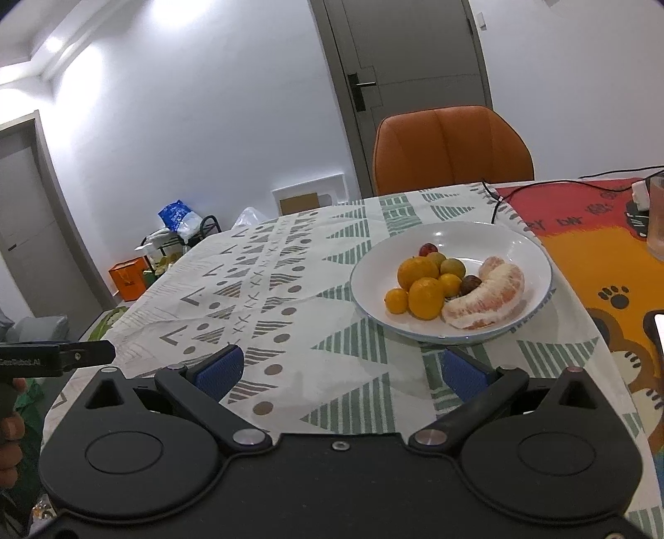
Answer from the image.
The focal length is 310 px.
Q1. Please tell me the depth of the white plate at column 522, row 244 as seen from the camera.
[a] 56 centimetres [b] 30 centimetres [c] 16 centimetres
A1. [b] 30 centimetres

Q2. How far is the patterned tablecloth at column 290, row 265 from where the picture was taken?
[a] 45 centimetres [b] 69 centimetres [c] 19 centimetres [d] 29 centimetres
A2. [a] 45 centimetres

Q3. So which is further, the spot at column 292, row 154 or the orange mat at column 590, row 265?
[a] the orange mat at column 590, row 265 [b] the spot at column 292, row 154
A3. [b] the spot at column 292, row 154

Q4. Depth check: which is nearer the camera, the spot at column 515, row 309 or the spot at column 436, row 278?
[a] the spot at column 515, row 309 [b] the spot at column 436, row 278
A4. [a] the spot at column 515, row 309

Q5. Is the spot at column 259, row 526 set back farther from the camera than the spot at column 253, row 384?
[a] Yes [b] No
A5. [b] No

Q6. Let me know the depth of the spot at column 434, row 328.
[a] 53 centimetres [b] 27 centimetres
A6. [b] 27 centimetres

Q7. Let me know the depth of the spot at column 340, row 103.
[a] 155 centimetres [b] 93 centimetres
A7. [a] 155 centimetres

